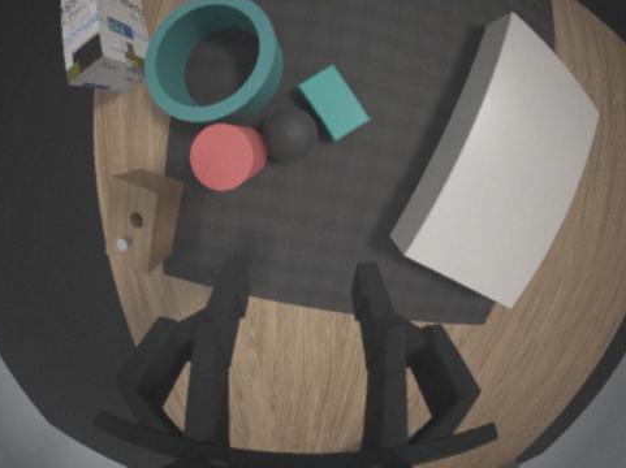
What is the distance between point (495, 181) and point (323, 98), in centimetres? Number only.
14.4
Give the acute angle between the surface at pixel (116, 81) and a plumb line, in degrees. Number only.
0
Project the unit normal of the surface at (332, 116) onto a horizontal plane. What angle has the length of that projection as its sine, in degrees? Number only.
0
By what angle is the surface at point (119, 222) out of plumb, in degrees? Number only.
90
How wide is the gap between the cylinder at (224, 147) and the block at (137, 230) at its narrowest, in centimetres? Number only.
3.9
